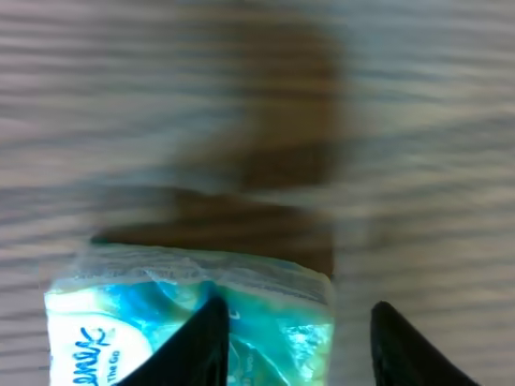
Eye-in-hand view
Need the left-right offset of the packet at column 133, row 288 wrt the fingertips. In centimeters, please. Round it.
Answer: 4 cm to the left, approximately.
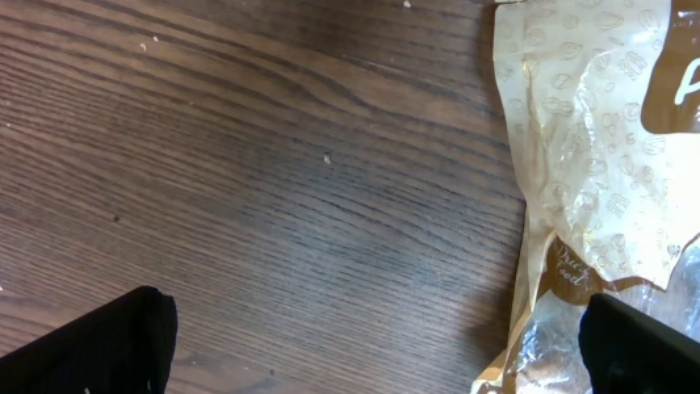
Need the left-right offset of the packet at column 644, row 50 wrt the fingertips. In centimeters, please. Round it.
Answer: 7 cm to the right, approximately.
